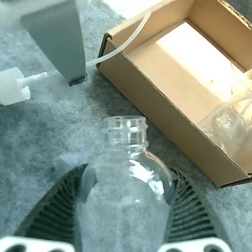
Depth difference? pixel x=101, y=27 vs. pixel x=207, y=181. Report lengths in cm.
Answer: 4.1
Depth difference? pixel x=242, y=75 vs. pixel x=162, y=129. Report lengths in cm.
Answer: 7.0
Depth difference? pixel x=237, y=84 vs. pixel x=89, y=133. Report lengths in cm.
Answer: 7.2
